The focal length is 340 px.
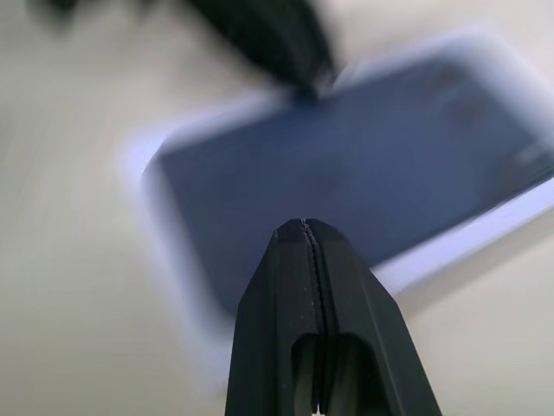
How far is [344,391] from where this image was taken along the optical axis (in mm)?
60

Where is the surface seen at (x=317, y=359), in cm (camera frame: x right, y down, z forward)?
(0.8, 2.7, 6.1)

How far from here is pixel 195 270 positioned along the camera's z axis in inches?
4.83

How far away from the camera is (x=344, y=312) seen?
0.060 m

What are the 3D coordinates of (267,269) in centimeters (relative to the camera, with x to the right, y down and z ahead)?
(-0.1, 1.3, 7.1)

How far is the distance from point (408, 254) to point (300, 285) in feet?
0.221

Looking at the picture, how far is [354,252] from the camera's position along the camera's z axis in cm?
7.5

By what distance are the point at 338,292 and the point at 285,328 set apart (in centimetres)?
1.3

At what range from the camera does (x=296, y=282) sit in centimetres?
6.6

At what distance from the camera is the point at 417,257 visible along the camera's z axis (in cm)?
12.0

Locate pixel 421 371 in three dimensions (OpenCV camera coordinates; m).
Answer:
(0.025, 0.027, 0.056)

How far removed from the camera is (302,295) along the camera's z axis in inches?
2.50

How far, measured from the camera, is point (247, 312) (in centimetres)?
6.6

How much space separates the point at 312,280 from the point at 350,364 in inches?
0.65

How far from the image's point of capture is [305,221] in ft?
0.284
